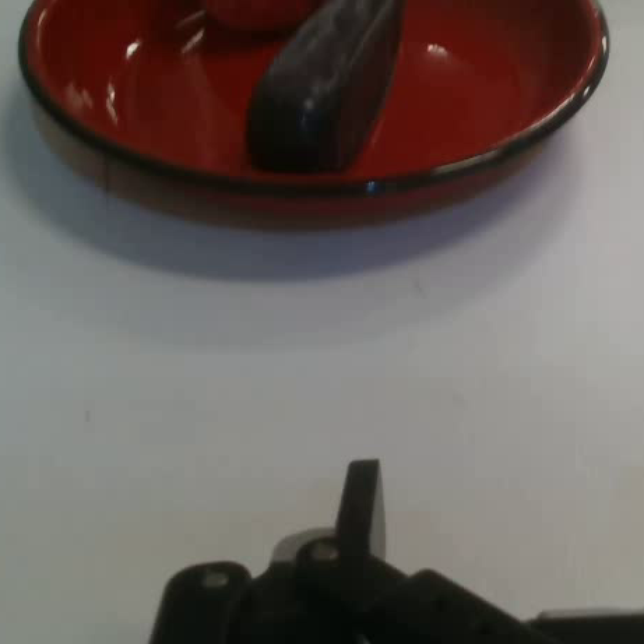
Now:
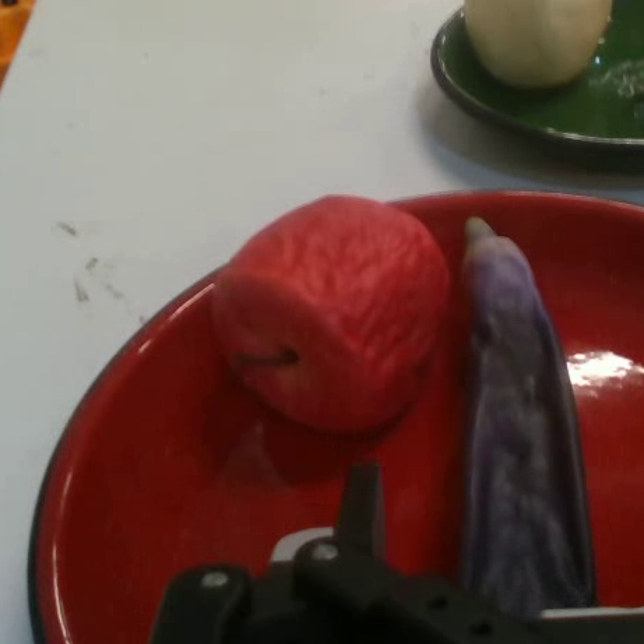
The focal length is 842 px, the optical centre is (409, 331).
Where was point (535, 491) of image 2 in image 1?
[339, 37]
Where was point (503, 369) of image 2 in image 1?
out of view
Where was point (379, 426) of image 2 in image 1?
[274, 37]
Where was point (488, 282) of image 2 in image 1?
out of view
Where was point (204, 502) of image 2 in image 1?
[144, 48]
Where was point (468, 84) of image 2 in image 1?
out of view
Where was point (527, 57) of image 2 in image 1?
out of view
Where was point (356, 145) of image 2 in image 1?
out of view
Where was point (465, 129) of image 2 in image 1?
out of view
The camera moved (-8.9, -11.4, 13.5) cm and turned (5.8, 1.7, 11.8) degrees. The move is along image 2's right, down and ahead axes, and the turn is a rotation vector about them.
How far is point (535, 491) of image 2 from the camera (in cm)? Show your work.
In image 1: (339, 37)
Lens distortion: small
Corrected for the turn = (339, 37) rotated by (-5.8, -1.7, -11.8) degrees = (268, 150)
Shift in y = 150 - 491 = -341 px
Pixels from centre = 150 - 331 = -181 px
Depth = (focal length * move down - pixels from centre * move ahead) / shift = (842 * (-11.4) - (-181) * 13.5) / (-341) = (-9598.8 - (-2443.5)) / (-341) = -7155.3 / (-341) = 21.0 cm
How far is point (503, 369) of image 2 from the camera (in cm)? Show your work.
In image 1: out of view, so can't triangulate
Depth by eye: about 25.1 cm
